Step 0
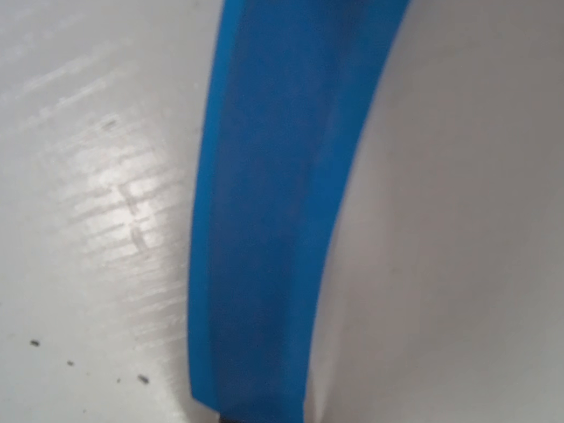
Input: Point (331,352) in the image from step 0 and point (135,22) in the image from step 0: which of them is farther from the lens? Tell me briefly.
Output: That would be point (331,352) in the image from step 0.
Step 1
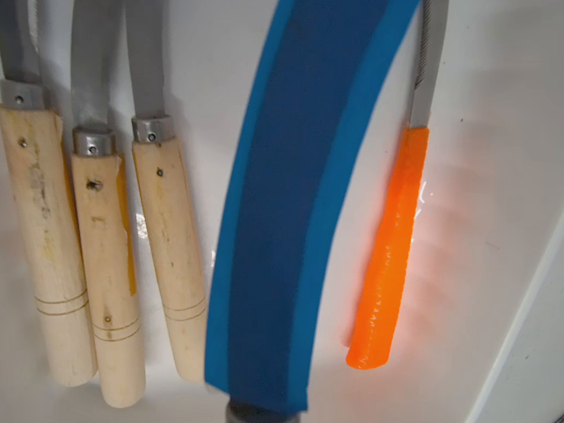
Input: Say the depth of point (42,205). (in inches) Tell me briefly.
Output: About 5.5 inches.
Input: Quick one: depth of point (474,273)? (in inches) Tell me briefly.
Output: It's about 7.7 inches away.
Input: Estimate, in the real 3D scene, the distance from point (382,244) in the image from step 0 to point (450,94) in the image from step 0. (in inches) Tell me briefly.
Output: Just about 1.1 inches.
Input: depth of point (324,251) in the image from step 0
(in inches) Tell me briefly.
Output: Around 2.7 inches.
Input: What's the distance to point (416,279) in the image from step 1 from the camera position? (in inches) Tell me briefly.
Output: Somewhere near 8.9 inches.
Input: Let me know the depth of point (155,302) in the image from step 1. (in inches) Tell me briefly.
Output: It's about 7.3 inches away.
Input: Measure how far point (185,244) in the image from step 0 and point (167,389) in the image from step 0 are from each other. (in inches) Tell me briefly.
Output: They're about 1.4 inches apart.
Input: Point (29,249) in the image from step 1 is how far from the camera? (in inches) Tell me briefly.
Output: About 5.6 inches.
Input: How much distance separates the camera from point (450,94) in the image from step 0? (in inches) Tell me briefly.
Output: Around 2.6 inches.
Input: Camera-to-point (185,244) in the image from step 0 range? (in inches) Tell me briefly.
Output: 2.7 inches, roughly.
